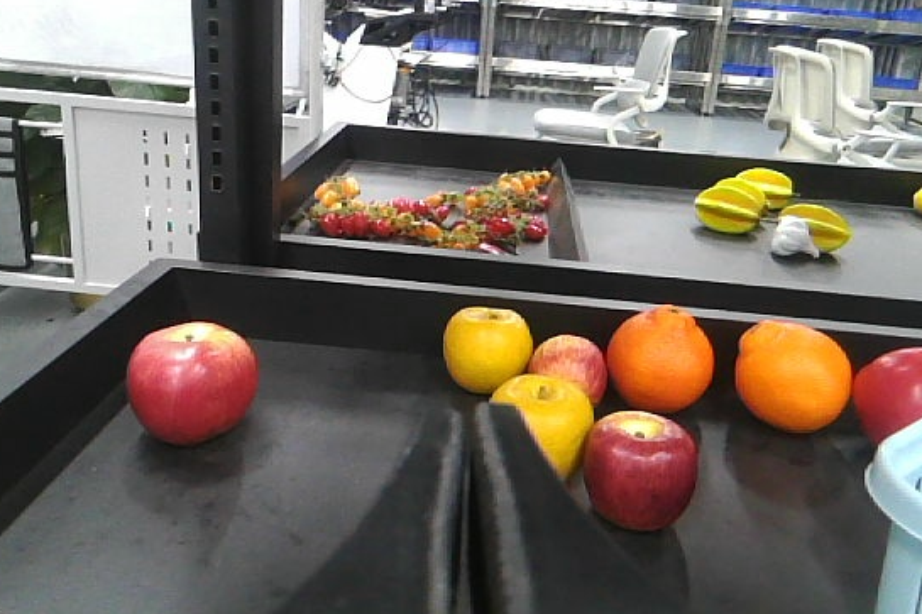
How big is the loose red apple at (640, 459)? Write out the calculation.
Actual size ≈ 8.2 cm
Edge pixels: (640, 411), (640, 530)
Size in pixels = 530 − 411 = 119 px
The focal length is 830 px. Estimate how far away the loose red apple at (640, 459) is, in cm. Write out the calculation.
Distance from the camera = focal length × actual size / size in pixels = 830 × 8.2 / 119 = 57.2 cm
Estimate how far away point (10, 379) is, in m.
0.582
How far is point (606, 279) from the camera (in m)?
0.897
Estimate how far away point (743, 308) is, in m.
0.896
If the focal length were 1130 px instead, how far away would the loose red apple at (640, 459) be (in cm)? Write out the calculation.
Distance from the camera = focal length × actual size / size in pixels = 1130 × 8.2 / 119 = 77.9 cm
